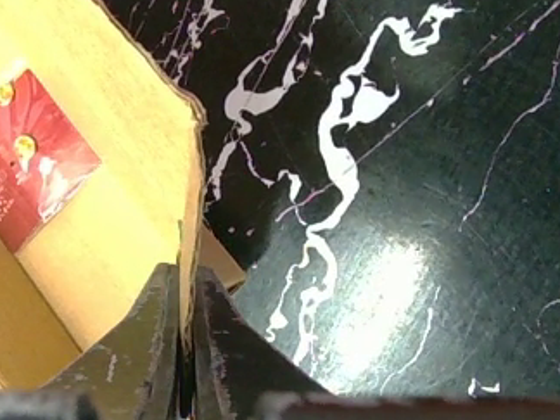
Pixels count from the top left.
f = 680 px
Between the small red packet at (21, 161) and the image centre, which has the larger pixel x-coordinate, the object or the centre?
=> the centre
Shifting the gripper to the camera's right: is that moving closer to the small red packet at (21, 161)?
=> no
